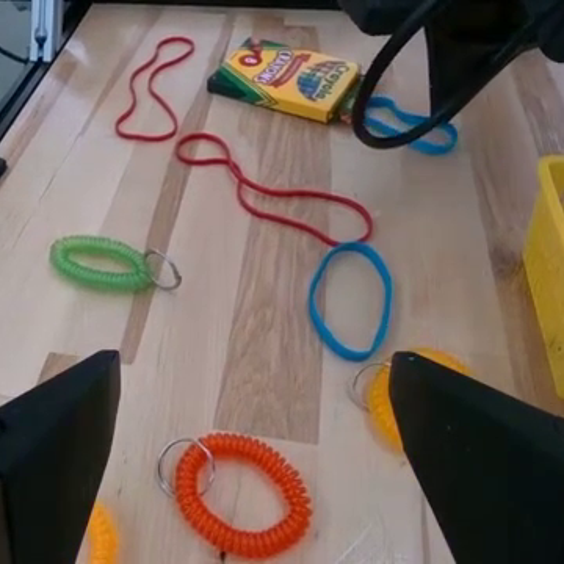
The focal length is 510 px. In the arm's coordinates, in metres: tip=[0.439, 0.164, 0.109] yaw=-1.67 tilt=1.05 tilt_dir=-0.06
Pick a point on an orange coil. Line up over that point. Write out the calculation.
Orange coil: pixel (278, 535)
Going straight down, the gripper lands at: (251, 524)
Gap right in the picture ≈ 0.010 m
Gap up in the picture ≈ -0.005 m
Picture right, in the arm's axes = (cos(yaw), sin(yaw)) = (cos(-1.67), sin(-1.67)) = (-0.099, -0.995)
Picture up, in the arm's axes = (-sin(yaw), cos(yaw)) = (0.995, -0.099)
Move = gap right · picture right + gap up · picture up = 0.010 · (-0.099, -0.995) + (-0.005) · (0.995, -0.099) = (-0.006, -0.009) m
Goal = tip + move = (0.439, 0.164) + (-0.006, -0.009) = (0.433, 0.155) m
Length of the move = √((-0.006)² + (-0.009)²) = 0.011 m
Lined up before the move (within 0.02 m)? 0.011 < 0.02, so yes
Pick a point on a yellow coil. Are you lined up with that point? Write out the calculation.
Yellow coil: pixel (104, 539)
Going straight down, the gripper lands at: (251, 524)
Gap right in the picture ≈ -0.058 m
Gap up in the picture ≈ -0.007 m
Picture right, in the arm's axes = (cos(yaw), sin(yaw)) = (cos(-1.67), sin(-1.67)) = (-0.099, -0.995)
Picture up, in the arm's axes = (-sin(yaw), cos(yaw)) = (0.995, -0.099)
Move = gap right · picture right + gap up · picture up = -0.058 · (-0.099, -0.995) + (-0.007) · (0.995, -0.099) = (-0.001, 0.058) m
Goal = tip + move = (0.439, 0.164) + (-0.001, 0.058) = (0.438, 0.222) m
Length of the move = √((-0.001)² + 0.058²) = 0.058 m
Lined up (within 0.02 m)? 0.058 ≥ 0.02, so no
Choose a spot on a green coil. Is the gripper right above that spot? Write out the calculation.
Green coil: pixel (132, 281)
Going straight down, the gripper lands at: (251, 524)
Gap right in the picture ≈ -0.058 m
Gap up in the picture ≈ 0.120 m
Picture right, in the arm's axes = (cos(yaw), sin(yaw)) = (cos(-1.67), sin(-1.67)) = (-0.099, -0.995)
Picture up, in the arm's axes = (-sin(yaw), cos(yaw)) = (0.995, -0.099)
Move = gap right · picture right + gap up · picture up = -0.058 · (-0.099, -0.995) + 0.120 · (0.995, -0.099) = (0.125, 0.046) m
Goal = tip + move = (0.439, 0.164) + (0.125, 0.046) = (0.564, 0.210) m
Length of the move = √(0.125² + 0.046²) = 0.133 m
Lined up (within 0.02 m)? 0.133 ≥ 0.02, so no
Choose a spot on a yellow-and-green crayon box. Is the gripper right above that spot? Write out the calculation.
Yellow-and-green crayon box: pixel (295, 80)
Going straight down, the gripper lands at: (251, 524)
Gap right in the picture ≈ 0.046 m
Gap up in the picture ≈ 0.293 m
Picture right, in the arm's axes = (cos(yaw), sin(yaw)) = (cos(-1.67), sin(-1.67)) = (-0.099, -0.995)
Picture up, in the arm's axes = (-sin(yaw), cos(yaw)) = (0.995, -0.099)
Move = gap right · picture right + gap up · picture up = 0.046 · (-0.099, -0.995) + 0.293 · (0.995, -0.099) = (0.287, -0.075) m
Goal = tip + move = (0.439, 0.164) + (0.287, -0.075) = (0.726, 0.089) m
Length of the move = √(0.287² + (-0.075)²) = 0.297 m
Lined up (within 0.02 m)? 0.297 ≥ 0.02, so no
